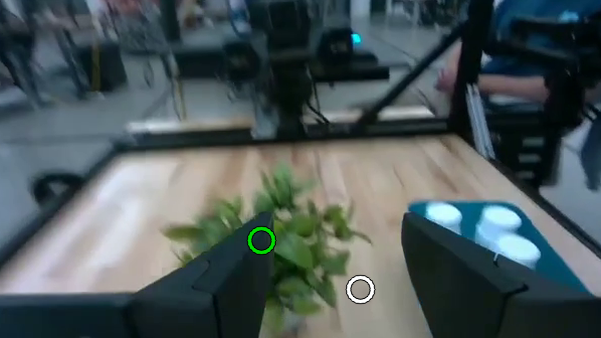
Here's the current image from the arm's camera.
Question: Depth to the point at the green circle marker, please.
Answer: 8.8 cm.

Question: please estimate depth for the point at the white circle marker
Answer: 34.9 cm.

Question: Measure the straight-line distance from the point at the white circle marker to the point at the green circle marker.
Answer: 29.4 cm.

